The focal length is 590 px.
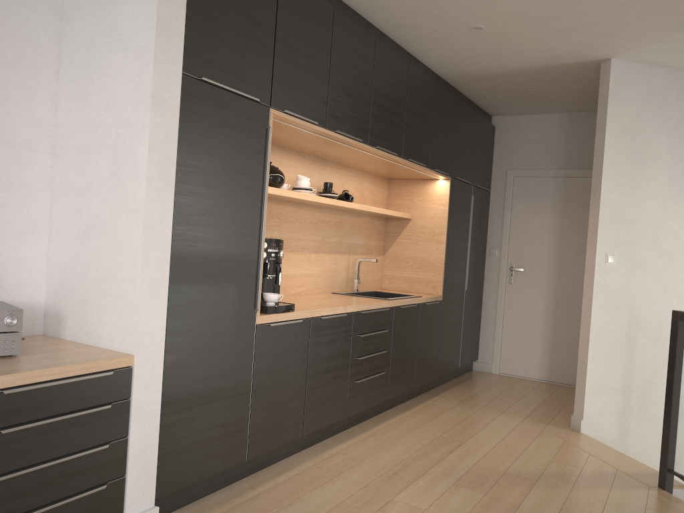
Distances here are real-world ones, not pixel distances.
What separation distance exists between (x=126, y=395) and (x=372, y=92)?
2461mm

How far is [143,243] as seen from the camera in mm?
2325

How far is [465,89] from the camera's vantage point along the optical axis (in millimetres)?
5293

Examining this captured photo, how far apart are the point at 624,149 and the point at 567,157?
162 centimetres

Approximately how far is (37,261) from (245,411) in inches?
47.0

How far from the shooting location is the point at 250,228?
9.47 ft

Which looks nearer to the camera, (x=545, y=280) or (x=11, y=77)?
(x=11, y=77)

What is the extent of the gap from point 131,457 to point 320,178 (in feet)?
8.63

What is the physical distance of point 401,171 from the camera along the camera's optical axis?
489 cm

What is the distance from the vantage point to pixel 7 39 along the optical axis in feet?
7.89

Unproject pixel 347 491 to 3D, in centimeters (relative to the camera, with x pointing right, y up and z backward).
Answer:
(3, -118, -298)

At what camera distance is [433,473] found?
3301mm

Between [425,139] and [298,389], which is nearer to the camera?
[298,389]

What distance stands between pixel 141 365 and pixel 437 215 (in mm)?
3425

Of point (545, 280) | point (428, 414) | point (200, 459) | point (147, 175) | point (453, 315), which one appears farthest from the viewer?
point (545, 280)

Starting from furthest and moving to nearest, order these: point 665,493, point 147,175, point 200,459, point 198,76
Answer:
point 665,493 > point 200,459 > point 198,76 > point 147,175

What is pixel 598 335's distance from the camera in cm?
429

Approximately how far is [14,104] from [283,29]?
1303mm

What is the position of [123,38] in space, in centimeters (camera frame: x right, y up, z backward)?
(-88, 88, -239)

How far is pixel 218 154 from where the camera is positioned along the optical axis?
2661 mm

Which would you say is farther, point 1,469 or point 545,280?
point 545,280

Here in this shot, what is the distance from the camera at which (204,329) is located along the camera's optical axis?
8.73 feet

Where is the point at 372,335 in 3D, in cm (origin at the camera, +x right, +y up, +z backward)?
(21, -55, -411)
